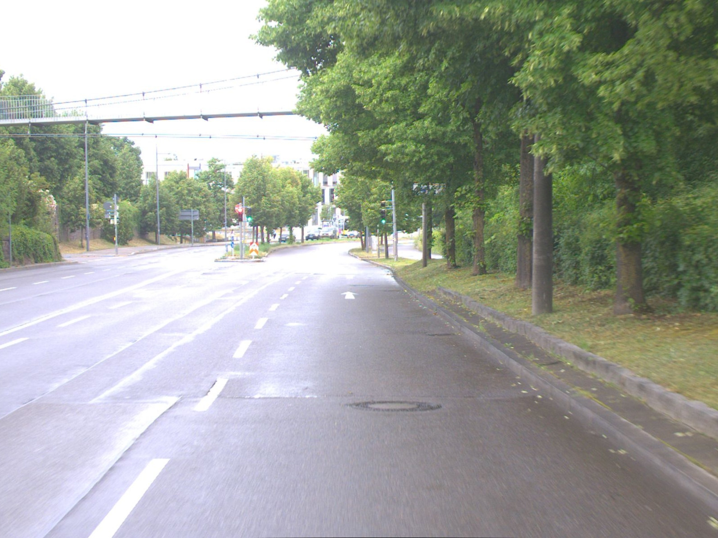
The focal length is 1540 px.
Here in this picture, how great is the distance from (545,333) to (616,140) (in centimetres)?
318

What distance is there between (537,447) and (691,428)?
1105mm

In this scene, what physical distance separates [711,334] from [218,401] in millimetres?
5222

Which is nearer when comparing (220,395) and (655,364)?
(655,364)

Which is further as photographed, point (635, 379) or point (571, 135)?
point (571, 135)

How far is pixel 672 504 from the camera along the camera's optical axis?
896 cm

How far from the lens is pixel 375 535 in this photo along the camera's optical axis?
7939 millimetres

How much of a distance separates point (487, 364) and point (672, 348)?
3697 millimetres

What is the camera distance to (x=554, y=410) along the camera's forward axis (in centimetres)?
1359

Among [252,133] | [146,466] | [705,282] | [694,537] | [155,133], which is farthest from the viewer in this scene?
[155,133]

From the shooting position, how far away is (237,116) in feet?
231

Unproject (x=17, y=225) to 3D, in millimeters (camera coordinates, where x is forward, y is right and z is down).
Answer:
(68923, -15243, -1946)

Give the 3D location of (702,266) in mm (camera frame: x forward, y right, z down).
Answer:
(18303, 4104, -23)

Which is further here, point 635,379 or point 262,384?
point 262,384

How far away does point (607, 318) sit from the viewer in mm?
19769

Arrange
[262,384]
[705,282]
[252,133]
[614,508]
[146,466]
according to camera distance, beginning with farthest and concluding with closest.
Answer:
[252,133] → [705,282] → [262,384] → [146,466] → [614,508]

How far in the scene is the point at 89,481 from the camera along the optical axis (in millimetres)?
9657

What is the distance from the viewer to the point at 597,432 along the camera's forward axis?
12094mm

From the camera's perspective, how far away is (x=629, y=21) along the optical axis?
18.1 m

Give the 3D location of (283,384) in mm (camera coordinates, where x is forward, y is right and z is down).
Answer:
(15972, -786, 1191)

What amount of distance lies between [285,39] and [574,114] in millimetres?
12358

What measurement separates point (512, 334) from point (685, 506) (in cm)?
1253

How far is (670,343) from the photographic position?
51.4ft
